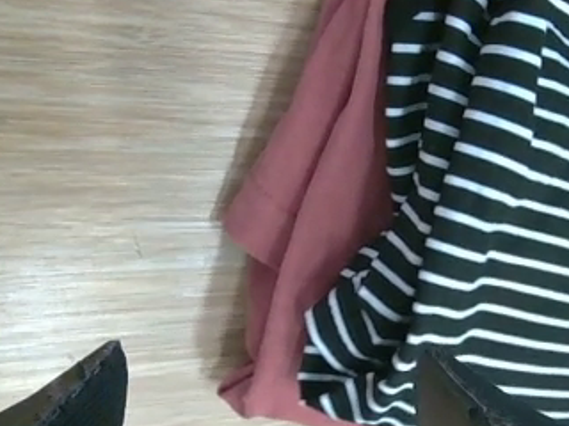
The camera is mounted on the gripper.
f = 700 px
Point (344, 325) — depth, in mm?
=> Somewhere near 246 mm.
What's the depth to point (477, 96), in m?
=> Depth: 0.232 m.
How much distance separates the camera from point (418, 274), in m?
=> Roughly 0.239 m.
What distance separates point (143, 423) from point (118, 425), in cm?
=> My estimate is 12.9 cm.
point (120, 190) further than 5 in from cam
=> Yes.
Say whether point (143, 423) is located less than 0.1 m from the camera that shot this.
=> No.
